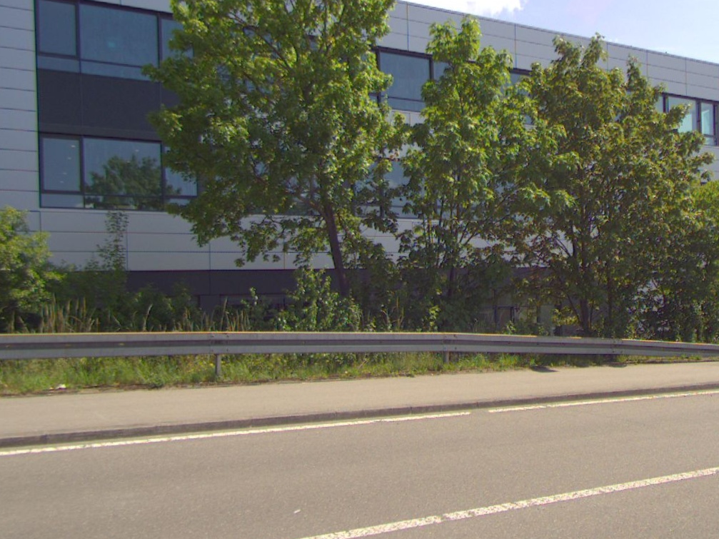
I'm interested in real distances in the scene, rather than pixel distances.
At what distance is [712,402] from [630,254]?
6.05 metres

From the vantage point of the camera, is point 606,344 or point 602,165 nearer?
point 606,344

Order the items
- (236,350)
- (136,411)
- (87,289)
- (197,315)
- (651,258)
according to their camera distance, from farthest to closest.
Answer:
1. (651,258)
2. (87,289)
3. (197,315)
4. (236,350)
5. (136,411)

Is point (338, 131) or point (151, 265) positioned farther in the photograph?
point (151, 265)

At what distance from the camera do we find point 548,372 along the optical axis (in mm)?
11605

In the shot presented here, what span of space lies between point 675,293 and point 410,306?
7.26 meters

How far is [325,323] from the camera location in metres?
12.5

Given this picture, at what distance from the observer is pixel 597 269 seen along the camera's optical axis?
55.1 feet

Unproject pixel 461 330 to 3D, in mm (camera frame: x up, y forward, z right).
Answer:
(-1242, 14758, 2182)

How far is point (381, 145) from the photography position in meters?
14.8

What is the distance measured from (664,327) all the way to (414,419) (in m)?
10.6

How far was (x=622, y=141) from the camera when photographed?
14.6 metres

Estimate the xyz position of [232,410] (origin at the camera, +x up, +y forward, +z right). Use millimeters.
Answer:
(-1529, 8026, -1417)

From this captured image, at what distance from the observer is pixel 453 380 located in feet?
34.8

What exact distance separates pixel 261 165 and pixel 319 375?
607 cm

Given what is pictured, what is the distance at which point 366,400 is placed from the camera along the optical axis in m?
8.84

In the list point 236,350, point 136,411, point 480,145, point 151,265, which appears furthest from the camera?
point 151,265

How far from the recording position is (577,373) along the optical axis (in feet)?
37.6

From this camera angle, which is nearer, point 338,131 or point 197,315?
point 197,315

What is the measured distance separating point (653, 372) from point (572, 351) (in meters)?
2.43

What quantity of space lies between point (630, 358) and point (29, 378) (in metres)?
10.7

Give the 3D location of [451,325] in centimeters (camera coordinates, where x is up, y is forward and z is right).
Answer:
(-105, 1377, 184)

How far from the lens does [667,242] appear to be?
16.5m
